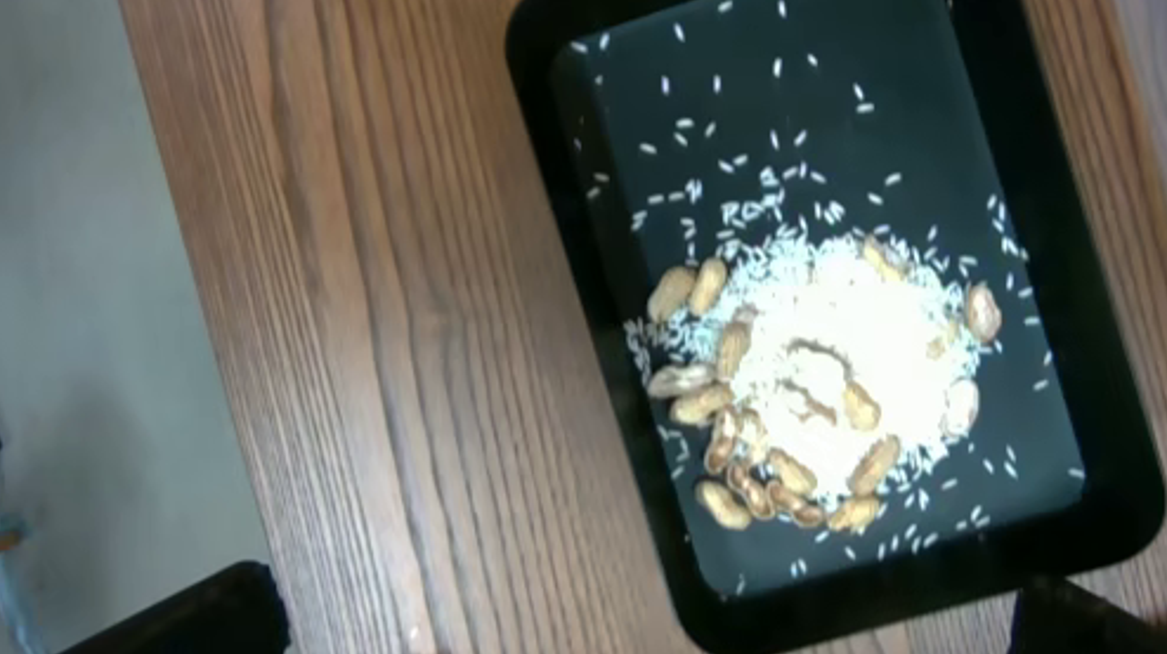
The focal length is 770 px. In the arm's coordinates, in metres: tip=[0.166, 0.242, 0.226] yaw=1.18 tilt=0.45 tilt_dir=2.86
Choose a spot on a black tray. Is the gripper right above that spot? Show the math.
Black tray: at (1080, 522)
Spot straight below the gripper: (674, 409)
Gap right in the image: about 0.169 m
Gap up in the image: about -0.045 m
Image right, in the arm's axes = (cos(yaw), sin(yaw)) = (cos(1.18), sin(1.18)) = (0.381, 0.925)
Image up, in the arm's axes = (-sin(yaw), cos(yaw)) = (-0.925, 0.381)
Move = gap right * image right + gap up * image up = 0.169 * (0.381, 0.925) + (-0.045) * (-0.925, 0.381) = (0.106, 0.139) m
New position = tip + move = (0.166, 0.242) + (0.106, 0.139) = (0.272, 0.381) m
Distance to move = sqrt(0.106^2 + 0.139^2) = 0.175 m
Lined up (within 0.02 m)? 0.175 >= 0.02, so no
